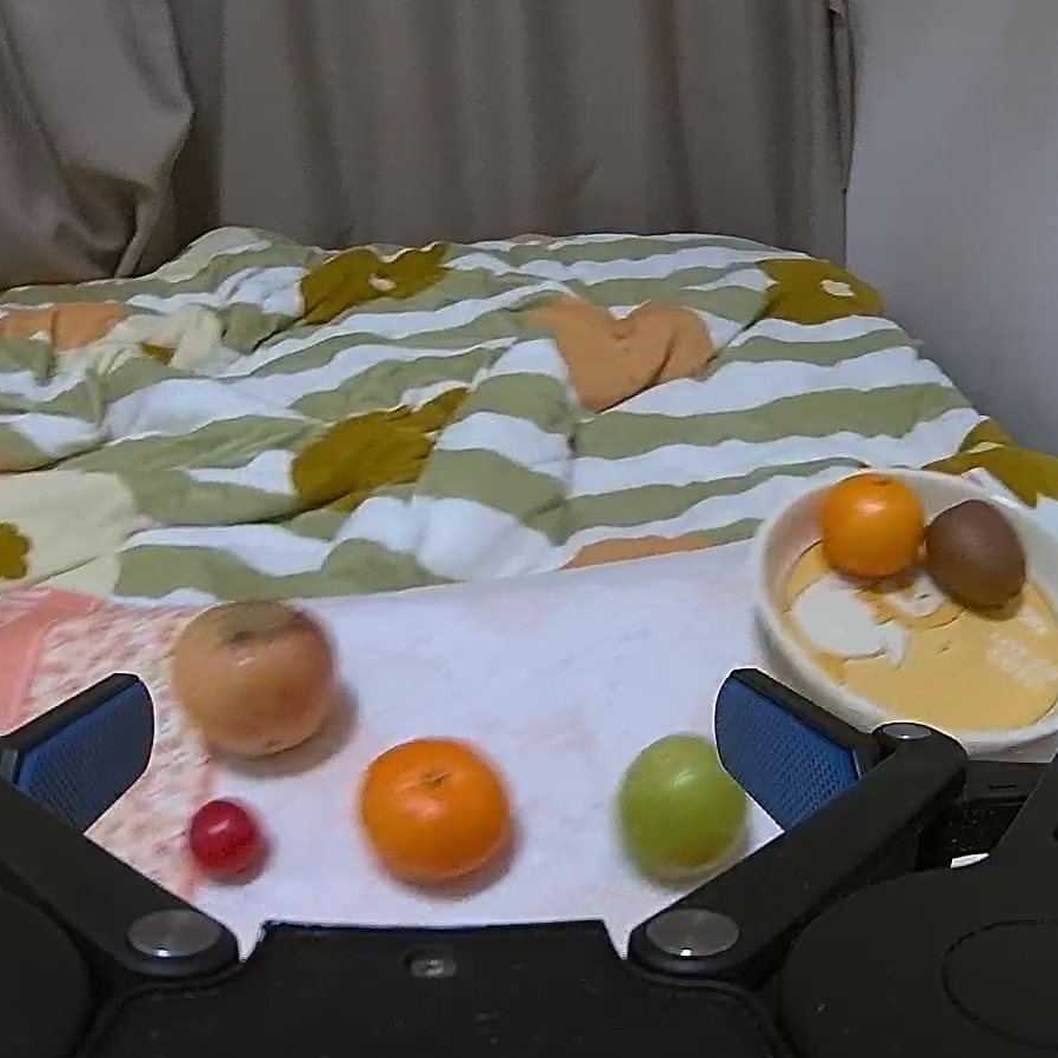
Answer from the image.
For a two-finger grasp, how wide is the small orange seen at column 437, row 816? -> That'd be about 5.3 centimetres.
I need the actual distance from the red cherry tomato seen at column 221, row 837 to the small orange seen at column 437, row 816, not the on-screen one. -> Estimated: 8.6 centimetres.
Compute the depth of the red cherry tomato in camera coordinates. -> Looks like 31.5 centimetres.
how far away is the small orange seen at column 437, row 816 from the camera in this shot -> About 30.1 centimetres from the camera.
